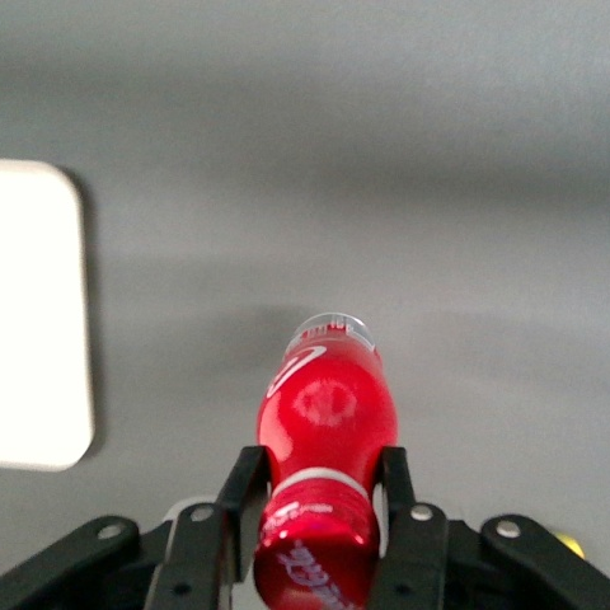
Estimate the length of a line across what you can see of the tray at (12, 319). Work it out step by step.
Actual size ≈ 28.2 cm
Edge pixels: (19, 160), (19, 468)
Size in the image = 468 - 160 = 308 px
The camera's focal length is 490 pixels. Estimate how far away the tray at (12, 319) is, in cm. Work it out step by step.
Depth = focal length · actual size / size in the image = 490 · 28.2 / 308 = 44.9 cm
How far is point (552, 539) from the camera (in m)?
0.097
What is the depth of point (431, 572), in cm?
8.2
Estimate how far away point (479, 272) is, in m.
0.408
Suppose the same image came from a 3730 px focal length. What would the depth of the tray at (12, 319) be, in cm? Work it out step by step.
Depth = focal length · actual size / size in the image = 3730 · 28.2 / 308 = 341.5 cm
